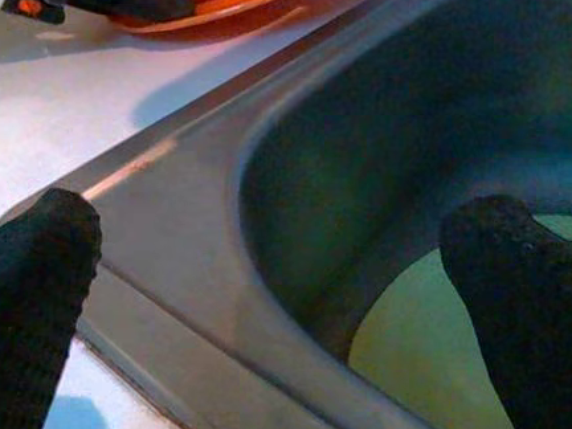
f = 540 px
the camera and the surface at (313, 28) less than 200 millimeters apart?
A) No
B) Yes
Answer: A
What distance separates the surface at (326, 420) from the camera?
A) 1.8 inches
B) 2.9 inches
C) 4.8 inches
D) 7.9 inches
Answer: C
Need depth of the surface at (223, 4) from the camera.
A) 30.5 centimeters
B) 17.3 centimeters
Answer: A
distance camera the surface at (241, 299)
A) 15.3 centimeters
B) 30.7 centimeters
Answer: A
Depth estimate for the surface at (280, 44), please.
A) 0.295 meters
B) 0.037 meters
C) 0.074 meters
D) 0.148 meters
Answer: A
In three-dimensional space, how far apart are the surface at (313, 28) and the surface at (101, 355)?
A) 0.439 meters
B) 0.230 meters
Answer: B
